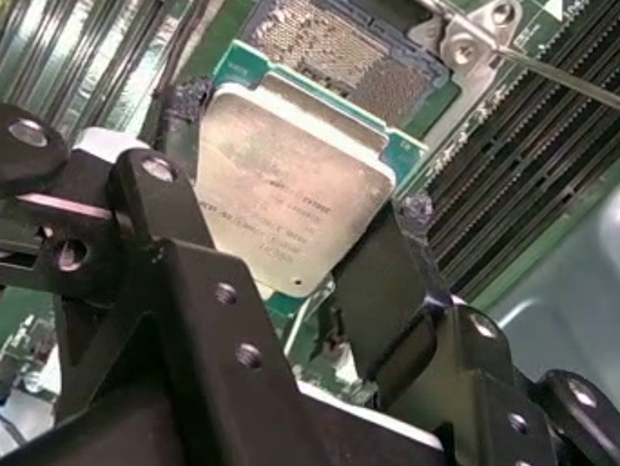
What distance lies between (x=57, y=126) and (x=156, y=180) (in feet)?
0.301

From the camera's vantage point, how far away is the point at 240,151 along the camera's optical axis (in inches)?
5.68

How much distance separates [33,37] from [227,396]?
13.5 centimetres

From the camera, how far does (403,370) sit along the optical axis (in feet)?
0.426

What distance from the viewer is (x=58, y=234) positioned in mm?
103

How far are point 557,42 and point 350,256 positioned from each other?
8.2 cm

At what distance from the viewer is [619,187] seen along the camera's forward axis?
0.217m

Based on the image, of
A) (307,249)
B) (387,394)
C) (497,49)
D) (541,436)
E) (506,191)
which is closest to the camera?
(541,436)

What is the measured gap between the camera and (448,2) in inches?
7.14

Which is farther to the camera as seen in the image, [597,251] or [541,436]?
[597,251]

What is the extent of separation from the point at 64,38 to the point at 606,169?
15.2 centimetres

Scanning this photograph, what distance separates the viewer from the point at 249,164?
0.146 metres

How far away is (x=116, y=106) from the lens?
0.610 feet

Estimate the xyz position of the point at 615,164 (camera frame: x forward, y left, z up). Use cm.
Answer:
(21.2, -8.6, 2.0)

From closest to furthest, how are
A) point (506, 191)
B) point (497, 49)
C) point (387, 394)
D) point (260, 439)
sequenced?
point (260, 439) → point (387, 394) → point (497, 49) → point (506, 191)

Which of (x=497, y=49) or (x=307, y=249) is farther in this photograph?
(x=497, y=49)

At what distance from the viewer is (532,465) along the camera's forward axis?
0.093 metres

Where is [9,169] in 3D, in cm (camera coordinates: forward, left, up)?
(9.5, 4.1, 0.9)

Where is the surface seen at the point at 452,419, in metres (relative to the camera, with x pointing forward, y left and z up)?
(0.103, -0.019, -0.026)

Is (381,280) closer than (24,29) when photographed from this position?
Yes

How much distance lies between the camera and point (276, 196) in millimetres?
150

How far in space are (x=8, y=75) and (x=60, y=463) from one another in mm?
142

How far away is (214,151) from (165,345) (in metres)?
0.069
